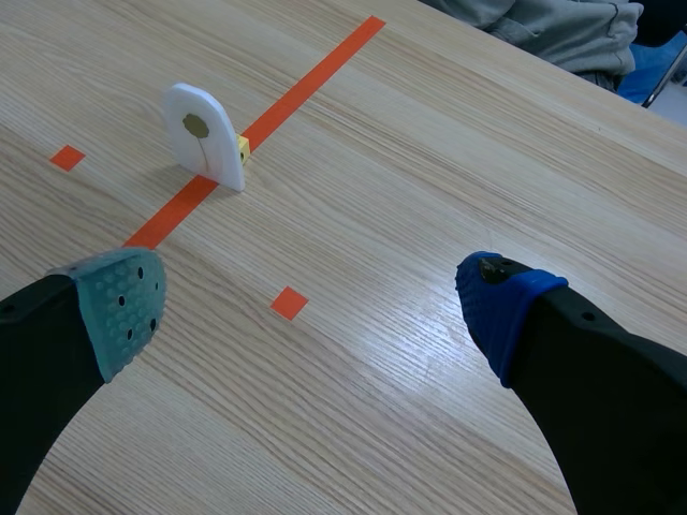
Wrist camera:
**Question:** what depth is the point at <640, 466> at
Tell me briefly.
**Answer:** The scene depth at the point at <640, 466> is 0.065 m.

**Question:** please estimate depth for the point at <380, 325>
Use a full sentence.
**Answer:** Along the camera's viewing axis, the point at <380, 325> is 0.304 m out.

**Question:** Check whether the distance from the camera to the point at <72, 210> exceeds 0.7 m. Return a boolean.
**Answer:** False

**Question:** What distance is the point at <276, 226> from the camera at? Use a full sentence.
**Answer:** The point at <276, 226> appears at a camera distance of 0.331 m.

